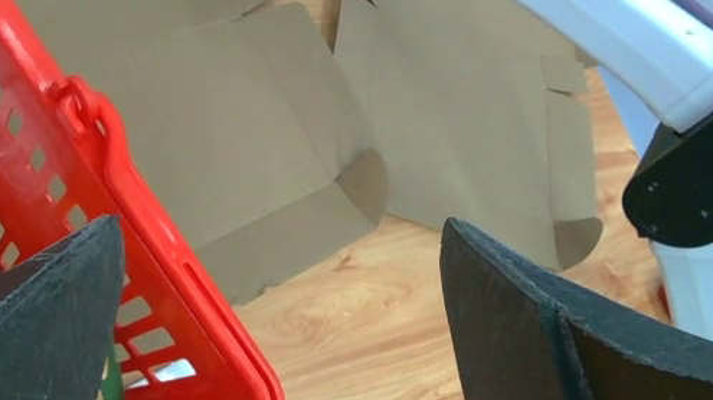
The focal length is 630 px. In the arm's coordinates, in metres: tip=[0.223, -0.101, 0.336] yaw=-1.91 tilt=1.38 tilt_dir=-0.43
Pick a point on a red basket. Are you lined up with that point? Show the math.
Red basket: at (22, 128)
Going straight down, the gripper lands at: (160, 318)
Error right in the image ≈ -0.063 m
Error up in the image ≈ 0.076 m
Image right, in the arm's axes = (cos(yaw), sin(yaw)) = (cos(-1.91), sin(-1.91)) = (-0.333, -0.943)
Image up, in the arm's axes = (-sin(yaw), cos(yaw)) = (0.943, -0.333)
Move = error right × image right + error up × image up = -0.063 × (-0.333, -0.943) + 0.076 × (0.943, -0.333) = (0.093, 0.034) m
New position = tip + move = (0.223, -0.101) + (0.093, 0.034) = (0.316, -0.067) m
Length of the move = √(0.093² + 0.034²) = 0.099 m
Lined up (within 0.02 m)? 0.099 ≥ 0.02, so no
